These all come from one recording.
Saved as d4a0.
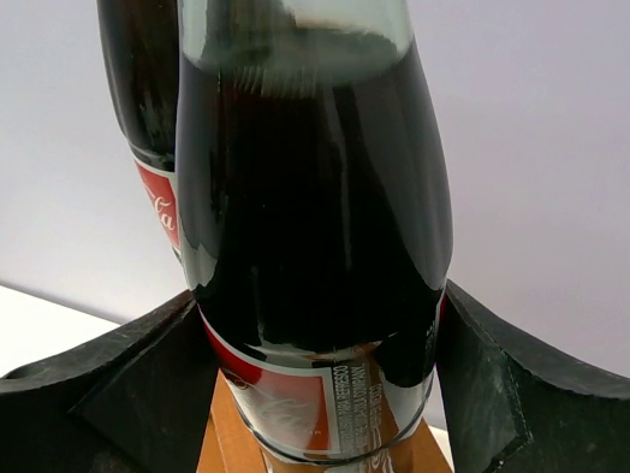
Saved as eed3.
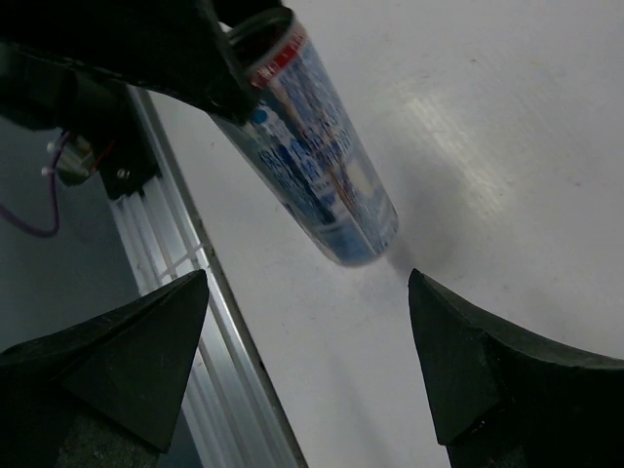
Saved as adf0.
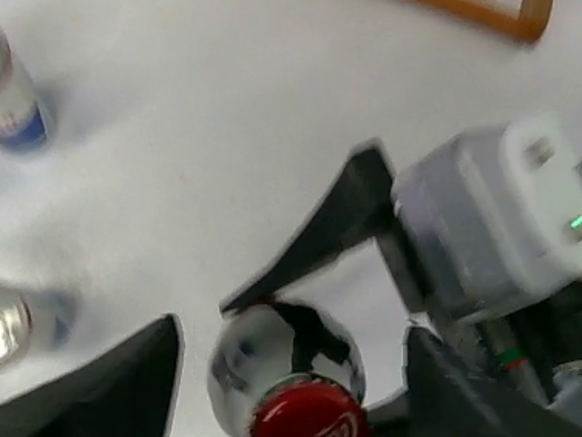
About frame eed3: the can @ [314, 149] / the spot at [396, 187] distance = 16 centimeters
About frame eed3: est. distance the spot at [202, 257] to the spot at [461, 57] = 29 centimeters
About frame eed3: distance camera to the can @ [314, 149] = 17 centimeters
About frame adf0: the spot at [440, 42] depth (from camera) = 55 centimeters
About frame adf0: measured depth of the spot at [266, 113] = 52 centimeters
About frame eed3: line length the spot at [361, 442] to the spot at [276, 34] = 29 centimeters
